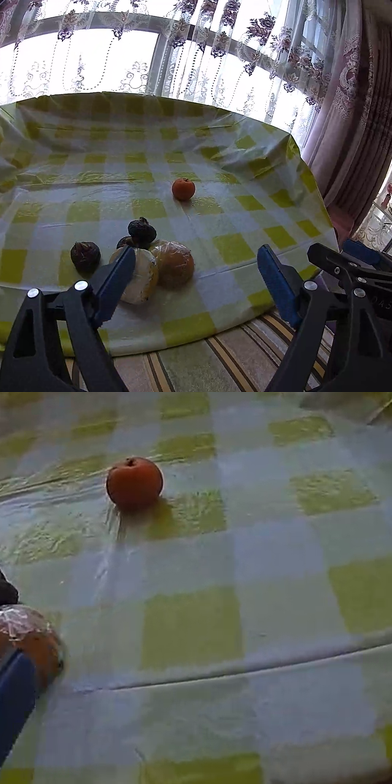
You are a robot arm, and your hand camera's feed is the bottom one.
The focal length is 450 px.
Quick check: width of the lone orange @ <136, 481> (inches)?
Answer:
1.8 inches
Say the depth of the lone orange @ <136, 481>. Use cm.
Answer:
34.6 centimetres
